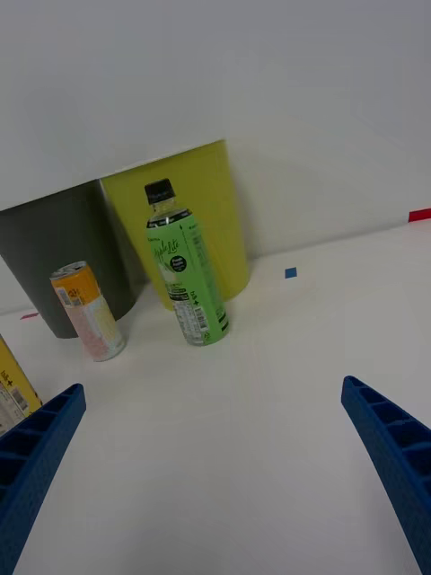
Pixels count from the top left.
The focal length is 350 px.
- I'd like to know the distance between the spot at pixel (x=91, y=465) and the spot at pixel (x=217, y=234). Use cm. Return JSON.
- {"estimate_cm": 33.0}
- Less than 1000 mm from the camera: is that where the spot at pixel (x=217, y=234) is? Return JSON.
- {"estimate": true}
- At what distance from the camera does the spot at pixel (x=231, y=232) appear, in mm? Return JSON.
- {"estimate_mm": 534}
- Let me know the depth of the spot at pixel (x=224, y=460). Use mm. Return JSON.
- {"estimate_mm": 288}
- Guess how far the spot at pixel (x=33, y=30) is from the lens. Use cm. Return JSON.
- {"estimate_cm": 55.0}
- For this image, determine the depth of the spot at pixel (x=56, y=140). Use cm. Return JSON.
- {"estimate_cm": 62.4}
